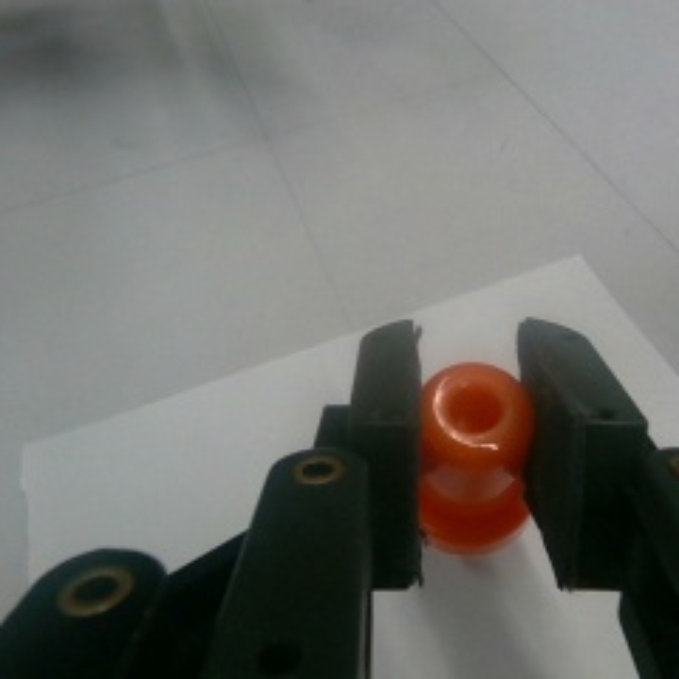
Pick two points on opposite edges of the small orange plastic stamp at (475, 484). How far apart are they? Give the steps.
Actual span ~ 3.0 cm
Edges: (473, 553), (479, 364)
Span in the image = sqrt((479 - 473)**2 + (553 - 364)**2) = 189 px
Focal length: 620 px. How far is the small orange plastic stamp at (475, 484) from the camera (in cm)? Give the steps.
Distance from the camera = focal length * actual span / span in the image = 620 * 3.0 / 189 = 9.8 cm
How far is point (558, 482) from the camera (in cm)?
7.8
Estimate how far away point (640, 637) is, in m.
0.069
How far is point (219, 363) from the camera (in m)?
0.157
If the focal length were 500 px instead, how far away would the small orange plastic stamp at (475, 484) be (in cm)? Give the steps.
Distance from the camera = focal length * actual span / span in the image = 500 * 3.0 / 189 = 7.9 cm
